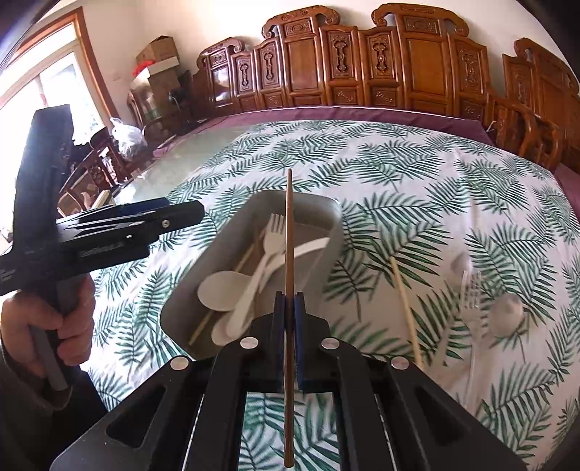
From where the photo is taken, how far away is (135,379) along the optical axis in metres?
0.190

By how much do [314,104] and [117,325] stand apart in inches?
53.52

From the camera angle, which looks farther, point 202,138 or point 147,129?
point 147,129

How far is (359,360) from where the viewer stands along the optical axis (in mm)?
69

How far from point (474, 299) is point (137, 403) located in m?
0.275

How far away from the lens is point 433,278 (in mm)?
203

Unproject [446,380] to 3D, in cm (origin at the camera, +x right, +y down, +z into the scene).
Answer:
(14.0, 12.0, 13.3)

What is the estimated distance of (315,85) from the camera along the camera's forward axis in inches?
41.31

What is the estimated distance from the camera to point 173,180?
21.30 inches

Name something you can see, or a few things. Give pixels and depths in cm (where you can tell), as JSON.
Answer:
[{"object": "brown chopstick", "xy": [289, 232]}, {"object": "grey tray", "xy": [203, 268], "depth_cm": 23.2}, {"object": "pale chopstick", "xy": [404, 304], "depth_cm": 19.3}, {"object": "clear fork", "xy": [471, 294]}, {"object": "cream fork", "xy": [270, 246], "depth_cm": 25.5}]

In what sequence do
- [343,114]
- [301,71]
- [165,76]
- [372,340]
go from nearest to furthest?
[372,340], [343,114], [301,71], [165,76]

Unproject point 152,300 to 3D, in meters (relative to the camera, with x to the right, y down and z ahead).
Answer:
(-0.196, 0.081, 0.270)

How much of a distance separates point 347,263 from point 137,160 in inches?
73.05

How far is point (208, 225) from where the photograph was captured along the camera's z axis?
1.153 ft

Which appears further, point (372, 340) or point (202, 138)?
point (202, 138)

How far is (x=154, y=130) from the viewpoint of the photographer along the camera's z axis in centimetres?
134.2

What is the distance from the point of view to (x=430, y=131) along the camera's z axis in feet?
1.394

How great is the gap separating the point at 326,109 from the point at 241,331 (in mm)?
1126
